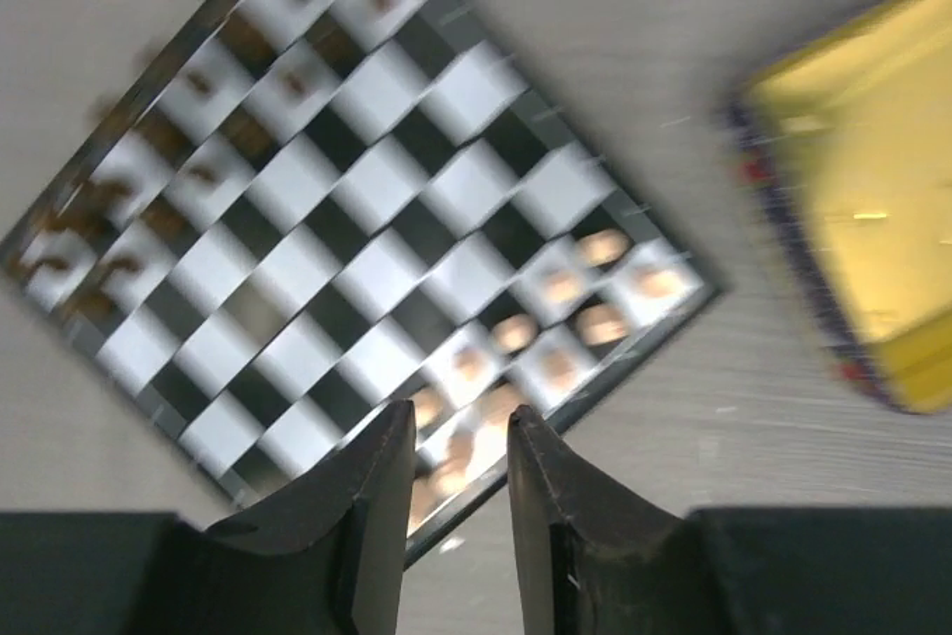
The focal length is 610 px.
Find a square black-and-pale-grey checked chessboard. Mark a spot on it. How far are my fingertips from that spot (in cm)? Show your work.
Where the fingertips would meet: pixel (456, 417), depth ≈ 14.9 cm
Square black-and-pale-grey checked chessboard: pixel (342, 237), depth ≈ 31.0 cm
Ahead = object depth − fingertip depth = 31.0 − 14.9 = 16.1 cm
Right of the fingertips ≈ -6.1 cm
Down from the fingertips ≈ -7.2 cm
Total distance = √(ahead² + right² + down²) = √(16.1² + (-6.1)² + (-7.2)²) = 18.7 cm
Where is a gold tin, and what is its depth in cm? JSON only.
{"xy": [903, 125], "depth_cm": 29.3}
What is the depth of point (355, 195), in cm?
30.6
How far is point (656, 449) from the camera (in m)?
0.332
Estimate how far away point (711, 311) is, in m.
0.318
